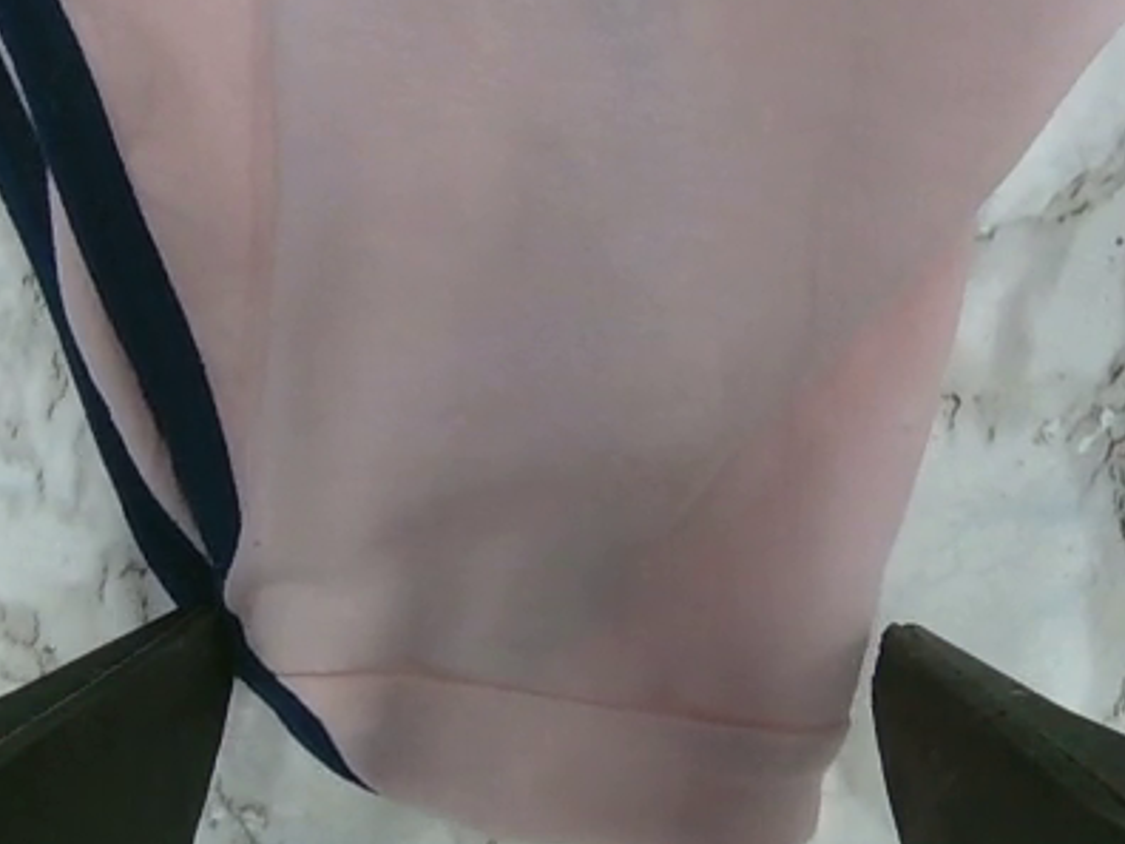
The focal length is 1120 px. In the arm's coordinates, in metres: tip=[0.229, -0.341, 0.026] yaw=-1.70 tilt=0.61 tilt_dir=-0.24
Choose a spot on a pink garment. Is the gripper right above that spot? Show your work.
Pink garment: at (563, 146)
Where the gripper would land: (538, 634)
Gap right in the image: about 0.005 m
Gap up in the image: about 0.065 m
Image right, in the arm's axes = (cos(yaw), sin(yaw)) = (cos(-1.70), sin(-1.70)) = (-0.129, -0.992)
Image up, in the arm's axes = (-sin(yaw), cos(yaw)) = (0.992, -0.129)
Move = gap right * image right + gap up * image up = 0.005 * (-0.129, -0.992) + 0.065 * (0.992, -0.129) = (0.064, -0.013) m
Goal = tip + move = (0.229, -0.341) + (0.064, -0.013) = (0.293, -0.354) m
Distance to move = sqrt(0.064^2 + (-0.013)^2) = 0.065 m
Lined up (within 0.02 m)? 0.065 >= 0.02, so no
